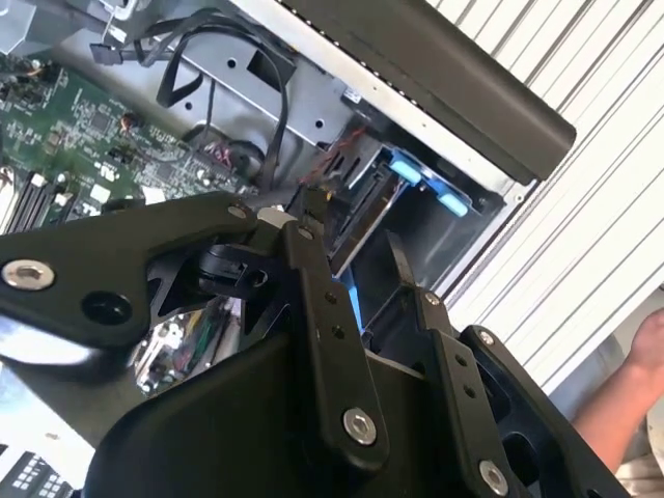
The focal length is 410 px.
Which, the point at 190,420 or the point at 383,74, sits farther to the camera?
the point at 383,74

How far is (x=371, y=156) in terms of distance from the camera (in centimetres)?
20.8

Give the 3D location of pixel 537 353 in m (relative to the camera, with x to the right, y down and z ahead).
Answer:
(0.225, 0.114, 0.444)

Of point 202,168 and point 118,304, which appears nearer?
point 118,304

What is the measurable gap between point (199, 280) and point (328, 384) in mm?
51

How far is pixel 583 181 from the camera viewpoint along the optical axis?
14.93 inches

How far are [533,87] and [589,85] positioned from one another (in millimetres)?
50

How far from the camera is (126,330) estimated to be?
63 mm

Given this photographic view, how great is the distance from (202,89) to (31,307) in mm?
299

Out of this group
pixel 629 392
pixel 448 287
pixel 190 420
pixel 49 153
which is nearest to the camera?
pixel 190 420

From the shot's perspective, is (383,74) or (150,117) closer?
(383,74)

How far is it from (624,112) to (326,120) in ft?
0.938

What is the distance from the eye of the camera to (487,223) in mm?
213

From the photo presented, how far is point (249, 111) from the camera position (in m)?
0.330

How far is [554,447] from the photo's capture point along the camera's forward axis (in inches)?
3.57

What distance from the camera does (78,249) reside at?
72mm

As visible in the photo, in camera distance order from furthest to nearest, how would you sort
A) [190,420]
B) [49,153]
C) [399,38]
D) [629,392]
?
1. [629,392]
2. [49,153]
3. [399,38]
4. [190,420]

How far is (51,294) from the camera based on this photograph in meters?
0.062

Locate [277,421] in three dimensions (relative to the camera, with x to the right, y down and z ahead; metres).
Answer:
(-0.009, 0.029, 0.068)

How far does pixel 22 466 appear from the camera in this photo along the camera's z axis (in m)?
0.339

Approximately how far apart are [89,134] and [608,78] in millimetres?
431

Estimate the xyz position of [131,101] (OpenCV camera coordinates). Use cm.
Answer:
(-15.7, -11.6, 32.0)
